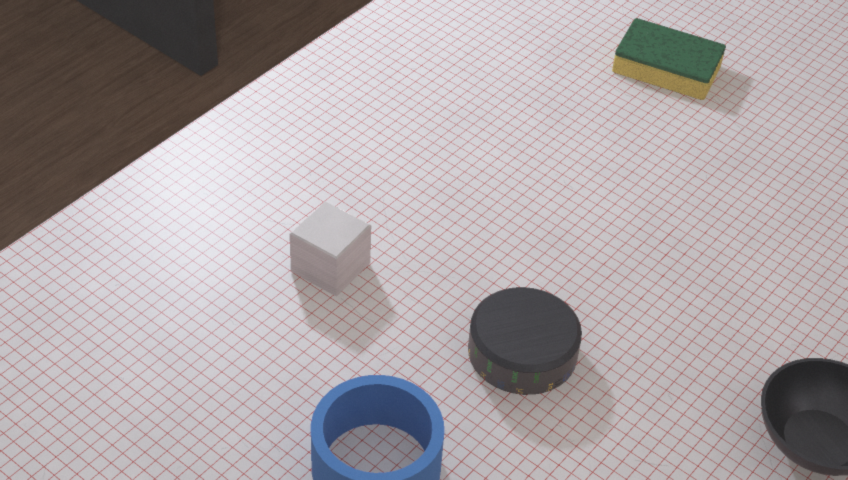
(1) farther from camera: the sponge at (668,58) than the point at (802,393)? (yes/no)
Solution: yes
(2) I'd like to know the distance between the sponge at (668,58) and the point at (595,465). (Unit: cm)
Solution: 45.6 centimeters
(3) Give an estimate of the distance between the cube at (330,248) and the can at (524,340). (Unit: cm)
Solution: 16.9 centimeters
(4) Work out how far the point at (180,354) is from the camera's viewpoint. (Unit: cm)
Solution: 107.1 centimeters
